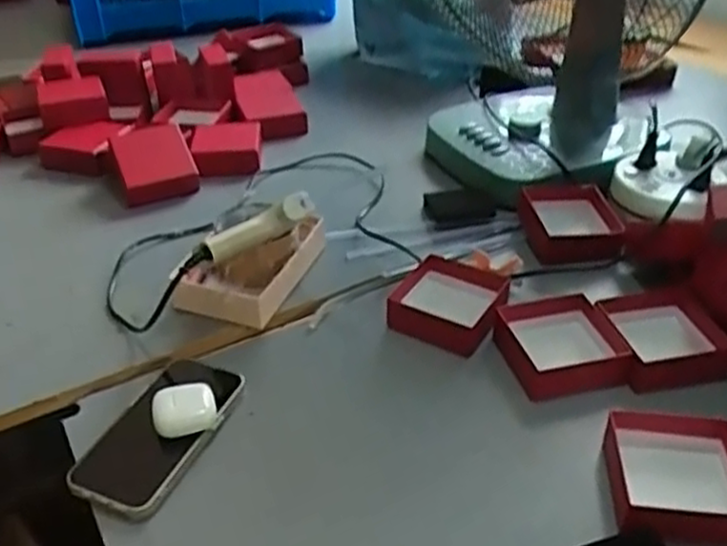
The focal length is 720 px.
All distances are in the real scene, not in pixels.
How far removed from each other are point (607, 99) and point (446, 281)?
36.9cm

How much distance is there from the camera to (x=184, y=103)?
116.4 centimetres

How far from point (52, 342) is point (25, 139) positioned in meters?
0.455

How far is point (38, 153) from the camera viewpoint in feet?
3.313

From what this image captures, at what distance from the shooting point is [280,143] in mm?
1100

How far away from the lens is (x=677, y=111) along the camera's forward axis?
119.0 cm

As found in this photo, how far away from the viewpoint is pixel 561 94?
0.950 metres

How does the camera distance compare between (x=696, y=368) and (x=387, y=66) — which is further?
(x=387, y=66)

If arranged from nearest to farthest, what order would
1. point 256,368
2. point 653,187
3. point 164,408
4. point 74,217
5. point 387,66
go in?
point 164,408, point 256,368, point 653,187, point 74,217, point 387,66

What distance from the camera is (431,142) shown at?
1.010 metres

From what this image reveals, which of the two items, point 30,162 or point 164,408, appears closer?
point 164,408

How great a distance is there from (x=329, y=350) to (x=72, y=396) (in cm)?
22.9

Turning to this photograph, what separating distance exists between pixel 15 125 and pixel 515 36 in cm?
80.9

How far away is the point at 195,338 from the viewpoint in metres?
0.689

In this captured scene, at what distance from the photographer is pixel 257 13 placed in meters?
1.573

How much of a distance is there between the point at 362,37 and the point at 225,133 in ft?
1.629

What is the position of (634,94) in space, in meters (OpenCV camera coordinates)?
(0.444, -0.292, 1.185)

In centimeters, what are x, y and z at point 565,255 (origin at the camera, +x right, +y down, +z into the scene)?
(21.5, -1.9, 77.3)

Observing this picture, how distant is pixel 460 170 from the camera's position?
1.006 metres

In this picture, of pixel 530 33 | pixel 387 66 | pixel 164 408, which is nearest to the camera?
pixel 164 408

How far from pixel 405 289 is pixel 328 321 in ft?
0.272

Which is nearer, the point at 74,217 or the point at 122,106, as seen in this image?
the point at 74,217

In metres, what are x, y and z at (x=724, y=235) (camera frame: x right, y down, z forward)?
(0.312, -0.033, 0.625)
